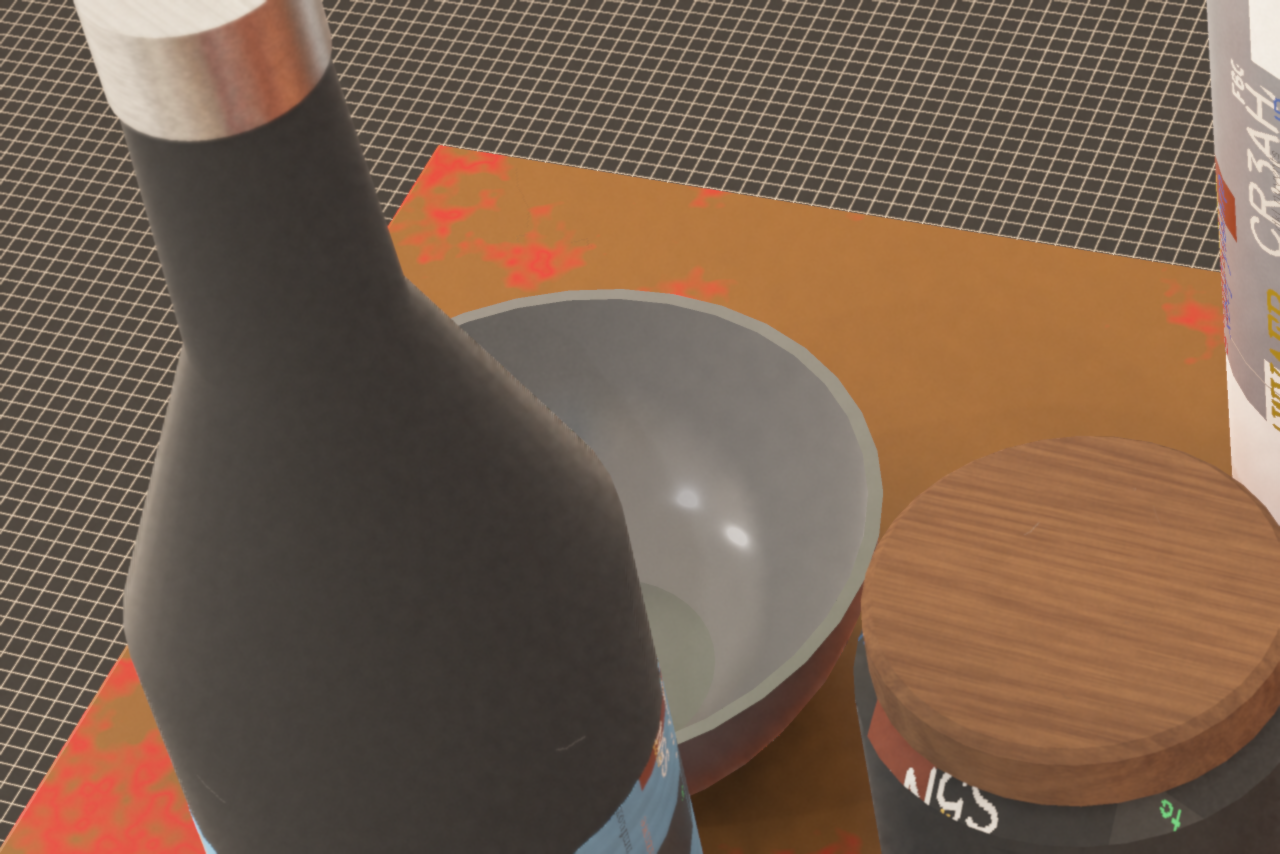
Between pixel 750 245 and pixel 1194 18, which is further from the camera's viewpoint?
pixel 1194 18

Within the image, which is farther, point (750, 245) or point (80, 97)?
point (80, 97)

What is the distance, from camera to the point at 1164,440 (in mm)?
784

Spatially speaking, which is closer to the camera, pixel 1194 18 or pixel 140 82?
pixel 140 82

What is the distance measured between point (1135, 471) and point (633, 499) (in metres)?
0.165

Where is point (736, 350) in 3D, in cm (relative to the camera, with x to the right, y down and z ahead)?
(2.0, -1.6, 75.9)

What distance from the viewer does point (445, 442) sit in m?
0.500

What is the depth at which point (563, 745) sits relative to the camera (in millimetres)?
525

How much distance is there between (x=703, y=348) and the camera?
2.510 ft

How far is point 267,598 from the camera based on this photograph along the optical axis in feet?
1.648

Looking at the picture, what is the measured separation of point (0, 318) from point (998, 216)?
57.5cm

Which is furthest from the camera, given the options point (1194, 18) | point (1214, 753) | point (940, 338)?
point (1194, 18)

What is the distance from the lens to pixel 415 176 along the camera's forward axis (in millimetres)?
2116

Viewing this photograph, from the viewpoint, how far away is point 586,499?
526 mm

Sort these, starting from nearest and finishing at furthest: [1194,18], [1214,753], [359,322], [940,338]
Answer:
1. [359,322]
2. [1214,753]
3. [940,338]
4. [1194,18]

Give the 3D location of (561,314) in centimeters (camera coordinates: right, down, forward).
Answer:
(-1.7, -2.4, 77.0)

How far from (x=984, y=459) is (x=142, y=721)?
0.708 feet

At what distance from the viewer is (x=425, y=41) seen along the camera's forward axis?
2.202 metres

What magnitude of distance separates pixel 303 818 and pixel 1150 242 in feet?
4.943

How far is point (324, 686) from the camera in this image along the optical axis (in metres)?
0.506

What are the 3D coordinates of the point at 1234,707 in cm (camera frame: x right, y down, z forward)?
(9.9, 4.7, 60.5)

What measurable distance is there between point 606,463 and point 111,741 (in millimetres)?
121

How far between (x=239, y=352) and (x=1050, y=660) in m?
0.187
